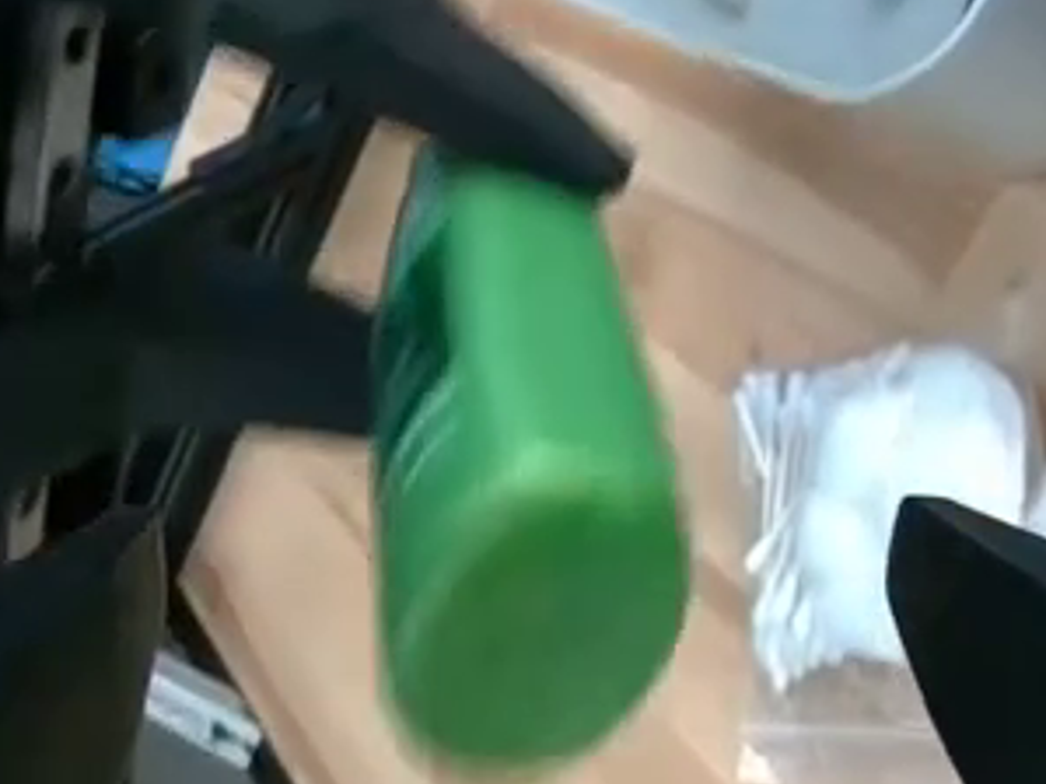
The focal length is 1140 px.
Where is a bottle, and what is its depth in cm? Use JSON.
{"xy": [523, 505], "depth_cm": 8.7}
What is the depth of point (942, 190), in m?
0.294
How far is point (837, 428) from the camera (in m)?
0.273
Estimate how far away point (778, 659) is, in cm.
29.4
